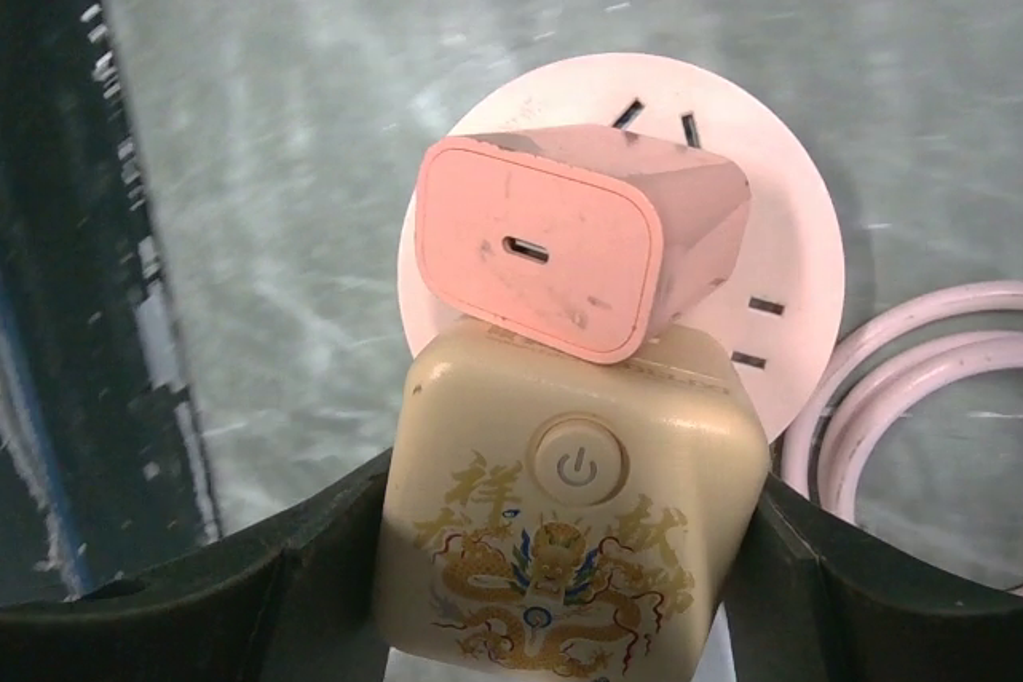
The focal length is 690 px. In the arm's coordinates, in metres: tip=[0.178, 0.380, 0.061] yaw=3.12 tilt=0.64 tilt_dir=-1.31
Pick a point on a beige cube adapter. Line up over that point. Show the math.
Beige cube adapter: pixel (578, 471)
Where the gripper would land: (566, 467)
Offset right in the picture: about 0.013 m
Offset up in the picture: about 0.017 m
Picture right, in the arm's axes = (cos(yaw), sin(yaw)) = (cos(3.12), sin(3.12)) = (-1.000, 0.022)
Picture up, in the arm's axes = (-sin(yaw), cos(yaw)) = (-0.022, -1.000)
Move = offset right * picture right + offset up * picture up = 0.013 * (-1.000, 0.022) + 0.017 * (-0.022, -1.000) = (-0.013, -0.017) m
Target = tip + move = (0.178, 0.380) + (-0.013, -0.017) = (0.165, 0.363) m
Distance to move = sqrt((-0.013)^2 + (-0.017)^2) = 0.021 m
Lined up before the move (within 0.02 m)? 0.021 >= 0.02, so no
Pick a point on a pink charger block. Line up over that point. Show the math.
Pink charger block: pixel (583, 219)
Where the gripper would land: (566, 467)
Offset right in the picture: about 0.013 m
Offset up in the picture: about 0.053 m
Picture right, in the arm's axes = (cos(yaw), sin(yaw)) = (cos(3.12), sin(3.12)) = (-1.000, 0.022)
Picture up, in the arm's axes = (-sin(yaw), cos(yaw)) = (-0.022, -1.000)
Move = offset right * picture right + offset up * picture up = 0.013 * (-1.000, 0.022) + 0.053 * (-0.022, -1.000) = (-0.014, -0.053) m
Target = tip + move = (0.178, 0.380) + (-0.014, -0.053) = (0.164, 0.327) m
Distance to move = sqrt((-0.014)^2 + (-0.053)^2) = 0.055 m
Lined up before the move (within 0.02 m)? 0.055 >= 0.02, so no
